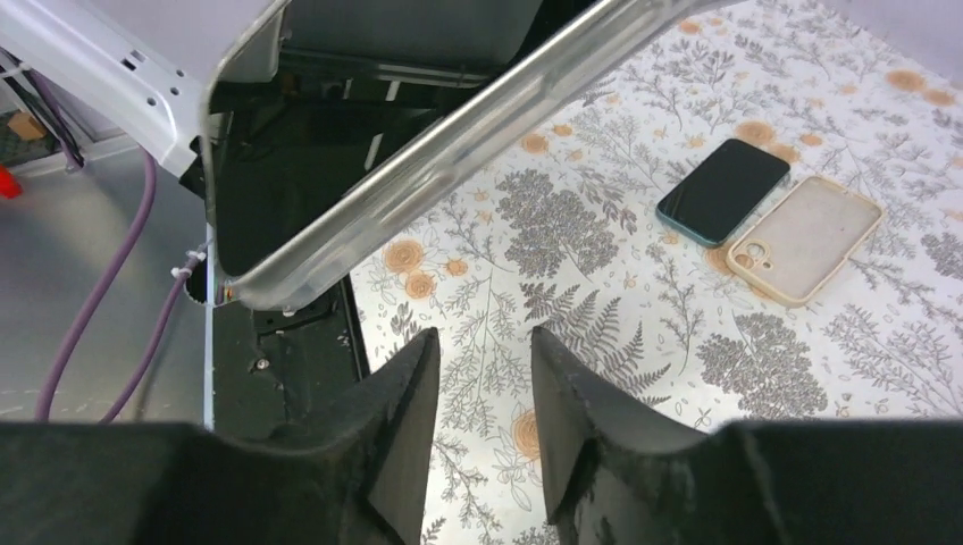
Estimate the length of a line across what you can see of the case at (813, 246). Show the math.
Physical size ≈ 8.0 cm
Edges: (774, 207), (837, 270)
Size in pixels = sqrt((837 - 774)^2 + (270 - 207)^2) = 89 px
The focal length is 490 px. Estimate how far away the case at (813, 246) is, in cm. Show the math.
Depth = focal length * physical size / size in pixels = 490 * 8.0 / 89 = 44.0 cm
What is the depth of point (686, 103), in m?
0.575
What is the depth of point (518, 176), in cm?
53.1
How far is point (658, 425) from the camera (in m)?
0.076
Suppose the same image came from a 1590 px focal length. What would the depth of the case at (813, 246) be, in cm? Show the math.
Depth = focal length * physical size / size in pixels = 1590 * 8.0 / 89 = 142.9 cm
